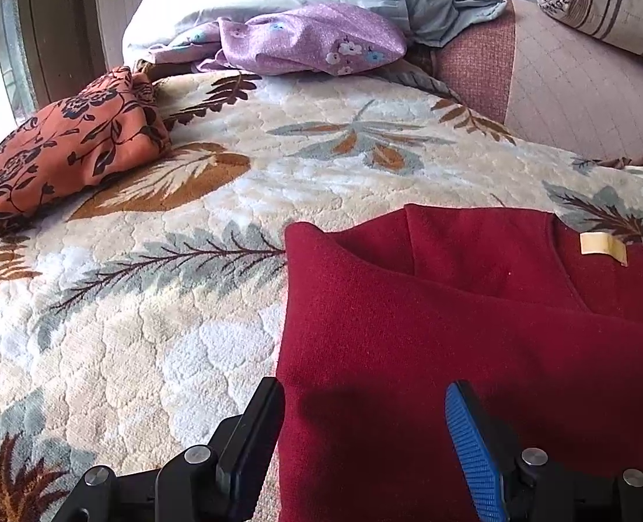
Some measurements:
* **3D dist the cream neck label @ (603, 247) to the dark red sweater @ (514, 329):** 142 mm.
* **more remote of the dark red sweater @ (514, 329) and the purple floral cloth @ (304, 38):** The purple floral cloth.
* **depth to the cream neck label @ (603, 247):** 211 mm.
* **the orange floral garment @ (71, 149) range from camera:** 269 mm.
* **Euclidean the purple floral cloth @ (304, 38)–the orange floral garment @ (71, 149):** 268 mm.
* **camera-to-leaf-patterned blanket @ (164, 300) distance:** 199 mm.
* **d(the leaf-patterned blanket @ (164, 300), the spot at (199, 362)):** 51 mm.
